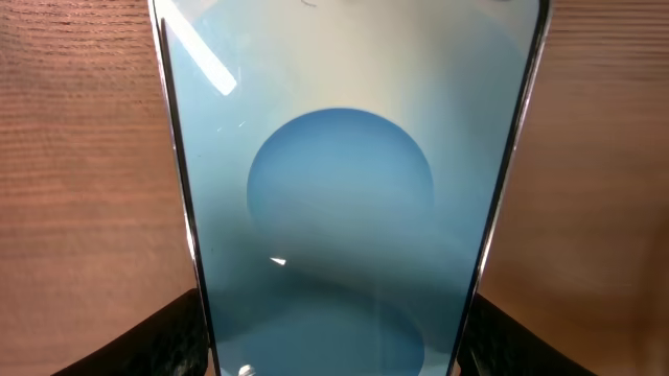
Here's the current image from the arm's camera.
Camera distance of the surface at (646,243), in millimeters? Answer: 155 mm
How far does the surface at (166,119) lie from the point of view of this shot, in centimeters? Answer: 12 cm
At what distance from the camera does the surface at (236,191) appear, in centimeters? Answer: 7 cm
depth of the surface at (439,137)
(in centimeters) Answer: 7 cm
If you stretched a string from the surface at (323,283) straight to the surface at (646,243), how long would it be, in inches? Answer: 6 in
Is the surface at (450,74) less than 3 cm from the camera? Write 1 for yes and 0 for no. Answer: 0
